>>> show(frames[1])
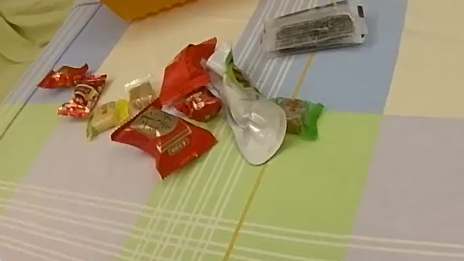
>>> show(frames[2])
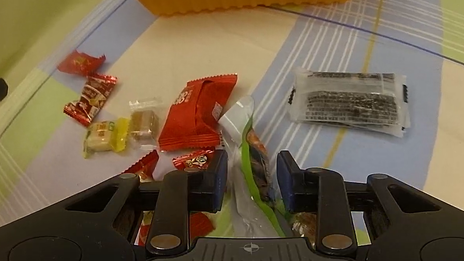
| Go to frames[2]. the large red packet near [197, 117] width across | 4 cm. |
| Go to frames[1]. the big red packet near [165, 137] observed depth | 34 cm. |
